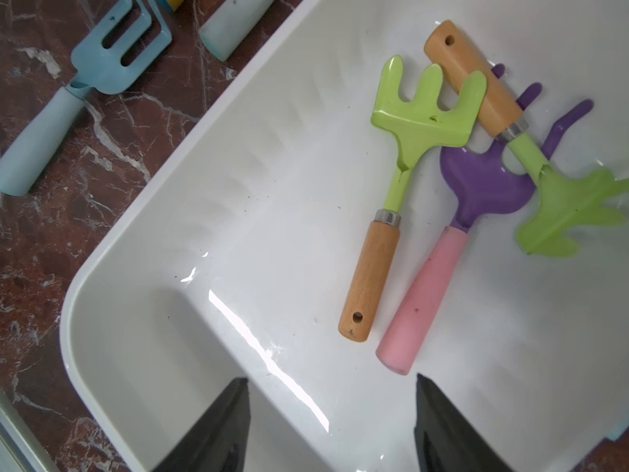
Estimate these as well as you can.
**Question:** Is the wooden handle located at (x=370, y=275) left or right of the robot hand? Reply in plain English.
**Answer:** Relative to my fingers, the wooden handle located at (x=370, y=275) is on my right.

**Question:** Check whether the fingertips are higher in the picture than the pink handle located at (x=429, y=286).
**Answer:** No.

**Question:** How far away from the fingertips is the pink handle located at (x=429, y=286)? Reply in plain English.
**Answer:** The gap from the gripper tips to the pink handle located at (x=429, y=286) is around 11.1 cm.

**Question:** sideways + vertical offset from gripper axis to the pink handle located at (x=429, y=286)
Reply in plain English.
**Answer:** To center the pink handle located at (x=429, y=286) on the tool axis, the gripper moves 6.7 cm right and 2.1 cm down.

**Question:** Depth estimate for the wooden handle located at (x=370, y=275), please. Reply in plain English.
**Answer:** The distance from the camera to the wooden handle located at (x=370, y=275) comes out to 18.3 cm.

